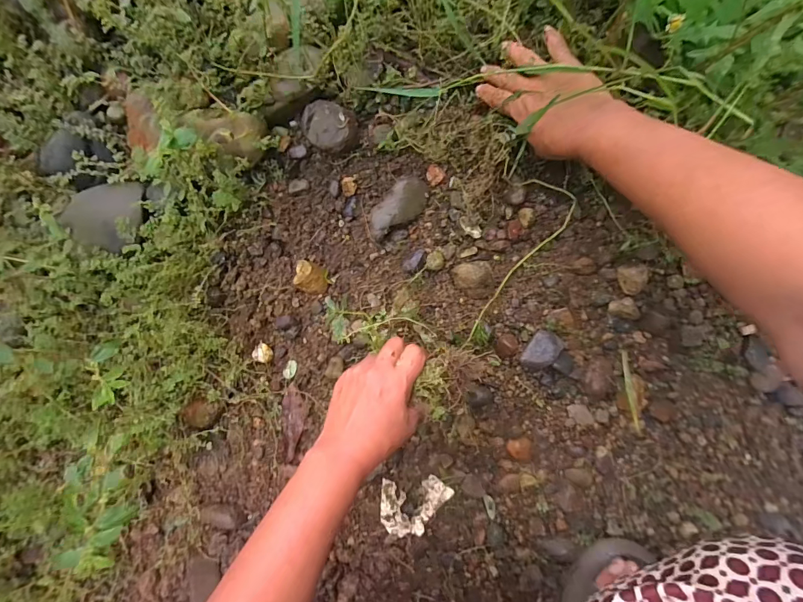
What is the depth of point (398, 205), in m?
0.478
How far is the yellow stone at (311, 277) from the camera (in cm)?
49.8
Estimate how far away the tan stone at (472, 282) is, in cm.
47.0
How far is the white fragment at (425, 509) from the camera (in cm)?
49.2
